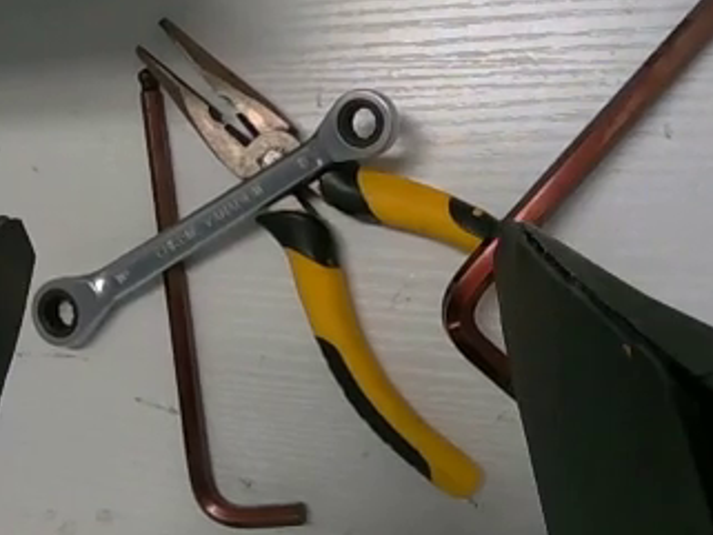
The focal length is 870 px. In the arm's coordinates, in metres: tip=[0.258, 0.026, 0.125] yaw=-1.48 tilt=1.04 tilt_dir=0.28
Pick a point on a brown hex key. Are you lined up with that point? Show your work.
Brown hex key: pixel (216, 507)
Going straight down, the gripper lands at: (392, 245)
Offset right in the picture ≈ -0.053 m
Offset up in the picture ≈ -0.079 m
Picture right, in the arm's axes = (cos(yaw), sin(yaw)) = (cos(-1.48), sin(-1.48)) = (0.091, -0.996)
Picture up, in the arm's axes = (-sin(yaw), cos(yaw)) = (0.996, 0.091)
Move = offset right * picture right + offset up * picture up = -0.053 * (0.091, -0.996) + (-0.079) * (0.996, 0.091) = (-0.084, 0.046) m
Target = tip + move = (0.258, 0.026) + (-0.084, 0.046) = (0.174, 0.072) m
Distance to move = sqrt((-0.084)^2 + 0.046^2) = 0.096 m
Lined up (within 0.02 m)? 0.096 >= 0.02, so no
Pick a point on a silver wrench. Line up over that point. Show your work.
Silver wrench: pixel (72, 307)
Going straight down, the gripper lands at: (392, 245)
Offset right in the picture ≈ -0.107 m
Offset up in the picture ≈ -0.021 m
Picture right, in the arm's axes = (cos(yaw), sin(yaw)) = (cos(-1.48), sin(-1.48)) = (0.091, -0.996)
Picture up, in the arm's axes = (-sin(yaw), cos(yaw)) = (0.996, 0.091)
Move = offset right * picture right + offset up * picture up = -0.107 * (0.091, -0.996) + (-0.021) * (0.996, 0.091) = (-0.031, 0.105) m
Target = tip + move = (0.258, 0.026) + (-0.031, 0.105) = (0.227, 0.131) m
Distance to move = sqrt((-0.031)^2 + 0.105^2) = 0.109 m
Lined up to begin with (within 0.02 m)? 0.109 >= 0.02, so no
